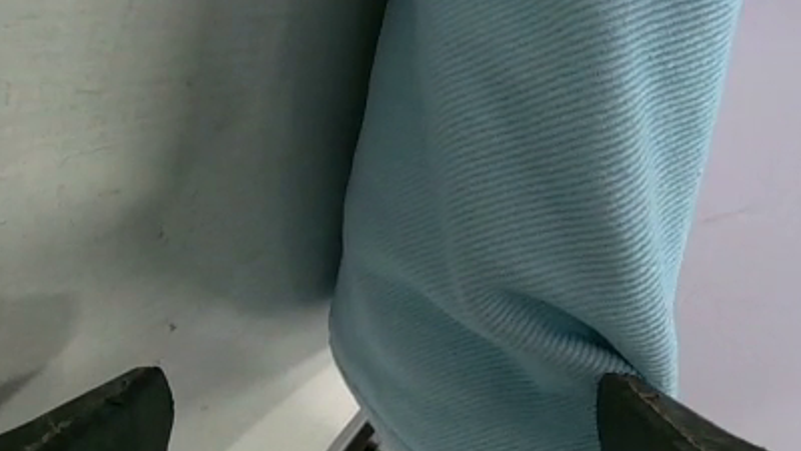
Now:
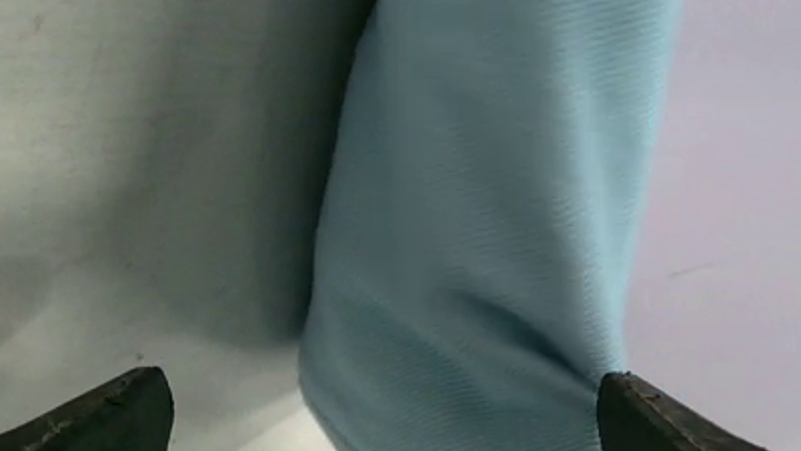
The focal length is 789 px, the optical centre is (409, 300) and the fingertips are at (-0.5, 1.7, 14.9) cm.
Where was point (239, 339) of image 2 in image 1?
[270, 304]
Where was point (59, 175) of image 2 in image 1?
[88, 145]
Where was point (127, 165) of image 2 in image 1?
[161, 129]
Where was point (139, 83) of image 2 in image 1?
[172, 40]
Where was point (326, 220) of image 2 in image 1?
[355, 187]
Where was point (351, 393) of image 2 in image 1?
[380, 369]
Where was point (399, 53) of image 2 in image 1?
[435, 28]
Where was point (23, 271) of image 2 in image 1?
[53, 249]
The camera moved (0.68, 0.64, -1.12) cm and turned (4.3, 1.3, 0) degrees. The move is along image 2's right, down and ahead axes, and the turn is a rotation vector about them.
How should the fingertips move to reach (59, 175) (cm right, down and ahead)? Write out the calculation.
Match in image 1: (88, 145)
Lens distortion: small
With the camera's turn undone = (88, 145) rotated by (-4.3, -1.3, 0) degrees = (71, 205)
Parallax in y = 205 − 175 = 30 px
Pixels from centre = 205 − 300 = -95 px
Depth = (focal length × move down − pixels from centre × move ahead) ÷ parallax = (789 × 0.64 − (-95) × (-1.12)) ÷ 30 = (504.96 − 106.4) ÷ 30 = 398.56 ÷ 30 = 13.3 cm
Right of the camera = (x − centre x) × depth ÷ focal length = (59 − 409) × 13.3 ÷ 789 = -5.9 cm
Down from the camera = (y − centre y) × depth ÷ focal length = (175 − 300) × 13.3 ÷ 789 = -2.1 cm
Offset = (right, down, depth) − fingertips = (-5.9, -2.1, 13.3) − (-0.5, 1.7, 14.9) = (-5.4, -3.8, -1.6) cm
Between the fingers? no
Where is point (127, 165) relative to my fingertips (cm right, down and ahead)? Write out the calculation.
Match in image 1: (161, 129)
Lens distortion: small
With the camera's turn undone = (161, 129) rotated by (-4.3, -1.3, 0) degrees = (145, 189)
Parallax in y = 189 − 165 = 24 px
Pixels from centre = 189 − 300 = -111 px
Depth = (focal length × move down − pixels from centre × move ahead) ÷ parallax = (789 × 0.64 − (-111) × (-1.12)) ÷ 24 = (504.96 − 124.32) ÷ 24 = 380.64 ÷ 24 = 15.9 cm
Right of the camera = (x − centre x) × depth ÷ focal length = (127 − 409) × 15.9 ÷ 789 = -5.7 cm
Down from the camera = (y − centre y) × depth ÷ focal length = (165 − 300) × 15.9 ÷ 789 = -2.7 cm
Offset = (right, down, depth) − fingertips = (-5.7, -2.7, 15.9) − (-0.5, 1.7, 14.9) = (-5.2, -4.4, 1.0) cm
Between the fingers? no
